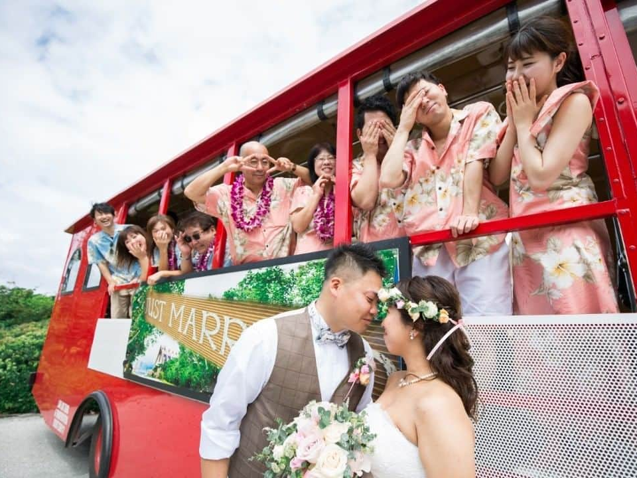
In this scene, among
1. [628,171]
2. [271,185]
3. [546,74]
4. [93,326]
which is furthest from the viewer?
[93,326]

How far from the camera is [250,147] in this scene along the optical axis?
8.21 ft

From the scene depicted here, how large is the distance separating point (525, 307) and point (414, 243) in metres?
0.49

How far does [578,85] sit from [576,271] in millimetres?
646

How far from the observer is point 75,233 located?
560cm

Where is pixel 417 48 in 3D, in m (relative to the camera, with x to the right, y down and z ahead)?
(0.52, -1.00, 1.81)

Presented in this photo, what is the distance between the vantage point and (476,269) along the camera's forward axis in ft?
4.72

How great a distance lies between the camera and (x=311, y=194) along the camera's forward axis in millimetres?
2184

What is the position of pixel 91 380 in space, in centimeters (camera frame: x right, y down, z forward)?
(-229, 143, 354)

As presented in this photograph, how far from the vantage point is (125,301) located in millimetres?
3523

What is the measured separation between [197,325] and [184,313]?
227 mm

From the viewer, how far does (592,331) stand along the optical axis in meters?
1.02

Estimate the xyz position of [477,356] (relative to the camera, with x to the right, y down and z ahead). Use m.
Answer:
(0.56, 0.42, 1.22)

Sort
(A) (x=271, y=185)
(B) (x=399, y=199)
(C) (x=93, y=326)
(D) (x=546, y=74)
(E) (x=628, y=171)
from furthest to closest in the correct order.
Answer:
(C) (x=93, y=326) → (A) (x=271, y=185) → (B) (x=399, y=199) → (D) (x=546, y=74) → (E) (x=628, y=171)

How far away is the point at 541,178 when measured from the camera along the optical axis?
4.06ft

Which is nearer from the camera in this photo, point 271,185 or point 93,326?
point 271,185

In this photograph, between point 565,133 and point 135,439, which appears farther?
point 135,439

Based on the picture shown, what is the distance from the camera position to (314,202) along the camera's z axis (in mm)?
2032

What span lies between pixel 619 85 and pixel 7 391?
11079 millimetres

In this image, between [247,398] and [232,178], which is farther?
[232,178]

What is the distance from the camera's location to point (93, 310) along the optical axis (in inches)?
155

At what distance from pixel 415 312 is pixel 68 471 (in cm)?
528

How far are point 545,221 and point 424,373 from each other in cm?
68
